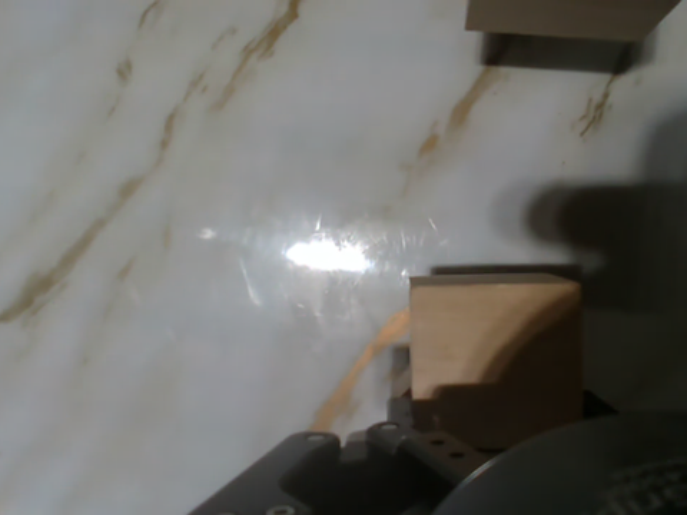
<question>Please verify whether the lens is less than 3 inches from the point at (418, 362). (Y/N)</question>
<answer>N</answer>
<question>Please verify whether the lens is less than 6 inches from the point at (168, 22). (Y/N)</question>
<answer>N</answer>
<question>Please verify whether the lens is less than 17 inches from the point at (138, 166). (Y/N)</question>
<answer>Y</answer>
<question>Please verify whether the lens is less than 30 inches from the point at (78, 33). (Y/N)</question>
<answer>Y</answer>
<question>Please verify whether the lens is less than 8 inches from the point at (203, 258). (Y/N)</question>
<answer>N</answer>
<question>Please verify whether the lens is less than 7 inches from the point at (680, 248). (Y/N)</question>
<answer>N</answer>
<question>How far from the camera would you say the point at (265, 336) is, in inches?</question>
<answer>11.6 inches</answer>
